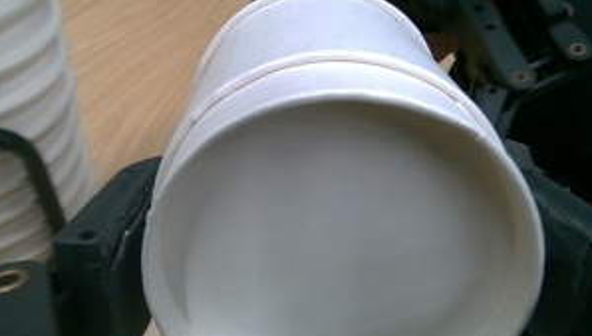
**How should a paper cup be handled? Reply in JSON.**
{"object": "paper cup", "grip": "around the sides", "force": "light", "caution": "squeezing hard may crush it"}

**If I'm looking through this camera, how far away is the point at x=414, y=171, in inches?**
2.6

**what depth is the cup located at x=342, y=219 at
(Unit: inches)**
2.7

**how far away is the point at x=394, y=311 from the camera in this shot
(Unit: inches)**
3.0

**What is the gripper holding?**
It is holding white paper cups, with the base of one facing the camera.

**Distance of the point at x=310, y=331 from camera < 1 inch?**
no

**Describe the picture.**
A close-up shows white cups between black gripper jaws, with a ridged white stack at the left and a wood-grain surface behind.

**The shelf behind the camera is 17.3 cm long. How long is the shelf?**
The shelf is 17.3 cm long.

